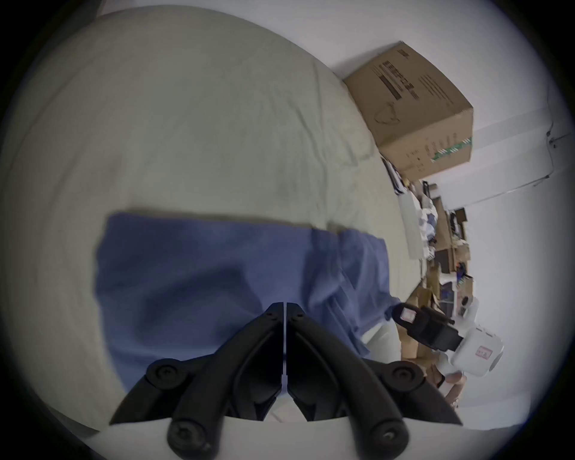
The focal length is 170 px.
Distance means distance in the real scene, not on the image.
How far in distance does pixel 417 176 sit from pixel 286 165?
1020 mm

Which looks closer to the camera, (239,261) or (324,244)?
(239,261)

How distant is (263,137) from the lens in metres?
0.201

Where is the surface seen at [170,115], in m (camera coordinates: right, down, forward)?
(-0.126, -0.125, 0.127)

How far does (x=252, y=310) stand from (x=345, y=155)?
1.153 feet

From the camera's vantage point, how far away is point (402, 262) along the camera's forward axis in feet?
1.518

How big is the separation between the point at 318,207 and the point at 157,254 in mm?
201

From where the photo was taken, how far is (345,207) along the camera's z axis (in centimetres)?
28.5

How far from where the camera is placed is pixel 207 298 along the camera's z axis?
125mm

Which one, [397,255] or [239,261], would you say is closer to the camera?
[239,261]

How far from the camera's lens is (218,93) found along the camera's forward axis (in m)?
0.170

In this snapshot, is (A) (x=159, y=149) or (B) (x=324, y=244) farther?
(B) (x=324, y=244)

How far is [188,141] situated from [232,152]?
1.98 inches

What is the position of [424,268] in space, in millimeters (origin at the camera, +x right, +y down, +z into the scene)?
(735, 203, 713)

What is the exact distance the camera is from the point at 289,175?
214mm

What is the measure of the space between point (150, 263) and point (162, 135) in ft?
0.398

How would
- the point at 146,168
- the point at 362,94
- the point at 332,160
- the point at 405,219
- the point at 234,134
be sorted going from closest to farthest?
the point at 146,168 < the point at 234,134 < the point at 332,160 < the point at 405,219 < the point at 362,94

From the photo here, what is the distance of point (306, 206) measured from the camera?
0.220 metres

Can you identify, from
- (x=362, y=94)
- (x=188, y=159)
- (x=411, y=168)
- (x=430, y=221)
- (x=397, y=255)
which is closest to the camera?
(x=188, y=159)

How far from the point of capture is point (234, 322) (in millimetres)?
129

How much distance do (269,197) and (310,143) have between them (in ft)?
0.487

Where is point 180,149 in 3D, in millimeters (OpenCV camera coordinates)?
(-104, -78, 131)

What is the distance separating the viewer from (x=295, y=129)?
0.248 metres
